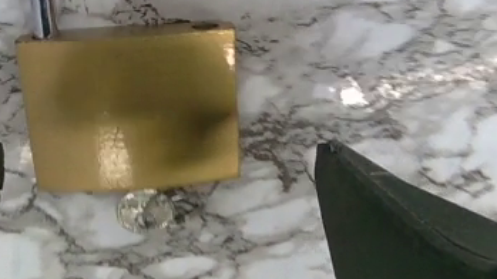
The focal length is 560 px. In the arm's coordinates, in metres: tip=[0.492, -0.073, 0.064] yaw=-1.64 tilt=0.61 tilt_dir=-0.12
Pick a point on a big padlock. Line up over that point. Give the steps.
Big padlock: at (131, 104)
Where the gripper would land: (158, 123)
Error right in the picture ≈ -0.007 m
Error up in the picture ≈ 0.006 m
Picture right, in the arm's axes = (cos(yaw), sin(yaw)) = (cos(-1.64), sin(-1.64)) = (-0.069, -0.998)
Picture up, in the arm's axes = (-sin(yaw), cos(yaw)) = (0.998, -0.069)
Move = error right × picture right + error up × picture up = -0.007 × (-0.069, -0.998) + 0.006 × (0.998, -0.069) = (0.006, 0.007) m
Goal = tip + move = (0.492, -0.073) + (0.006, 0.007) = (0.498, -0.066) m
Distance to move = √(0.006² + 0.007²) = 0.009 m
Lined up before the move (within 0.02 m)? 0.009 < 0.02, so yes
